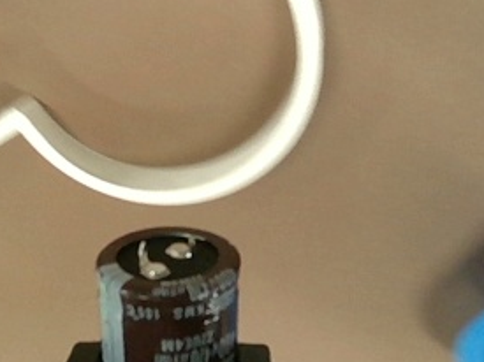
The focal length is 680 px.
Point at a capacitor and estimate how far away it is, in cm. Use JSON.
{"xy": [168, 280], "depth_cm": 13.0}
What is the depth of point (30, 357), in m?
0.461
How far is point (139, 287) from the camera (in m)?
0.128
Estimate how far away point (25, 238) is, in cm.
41.3
